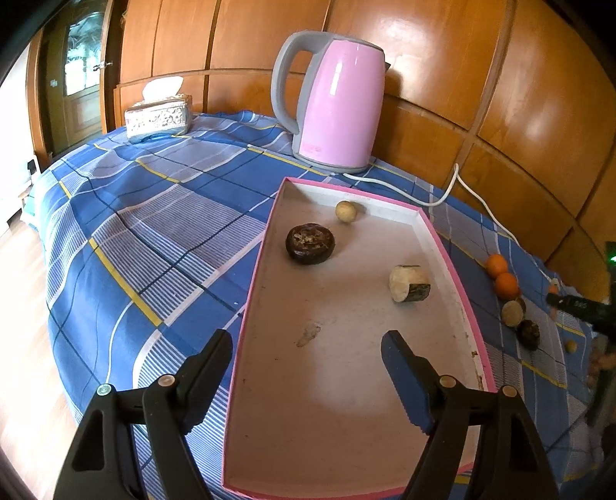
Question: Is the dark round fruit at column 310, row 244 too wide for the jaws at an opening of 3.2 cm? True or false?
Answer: True.

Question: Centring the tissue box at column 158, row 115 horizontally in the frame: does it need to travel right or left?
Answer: Right.

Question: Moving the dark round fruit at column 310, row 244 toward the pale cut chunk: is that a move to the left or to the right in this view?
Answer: Right.

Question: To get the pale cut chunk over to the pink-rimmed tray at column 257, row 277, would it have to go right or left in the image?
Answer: Left.

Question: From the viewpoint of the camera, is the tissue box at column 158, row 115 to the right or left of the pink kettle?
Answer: Left.

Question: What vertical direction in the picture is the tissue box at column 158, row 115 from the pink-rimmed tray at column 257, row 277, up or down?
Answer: Up.

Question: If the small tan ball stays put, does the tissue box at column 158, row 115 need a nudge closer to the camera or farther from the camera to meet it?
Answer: Closer.

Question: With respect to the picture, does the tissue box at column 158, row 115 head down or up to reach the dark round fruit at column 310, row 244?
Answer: Down.

